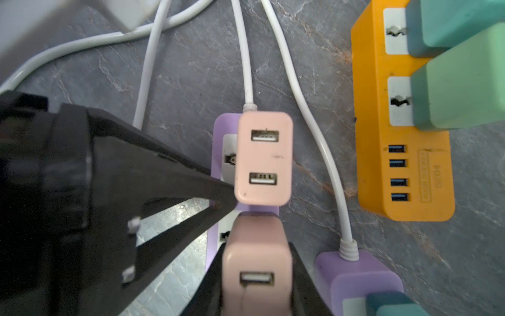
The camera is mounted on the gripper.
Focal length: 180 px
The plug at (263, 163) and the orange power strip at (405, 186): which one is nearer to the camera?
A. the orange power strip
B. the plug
B. the plug
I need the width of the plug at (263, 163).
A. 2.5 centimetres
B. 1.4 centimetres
A. 2.5 centimetres
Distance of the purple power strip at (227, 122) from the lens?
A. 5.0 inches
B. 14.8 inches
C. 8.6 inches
A. 5.0 inches
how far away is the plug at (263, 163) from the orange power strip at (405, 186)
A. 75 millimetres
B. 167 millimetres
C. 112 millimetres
C. 112 millimetres
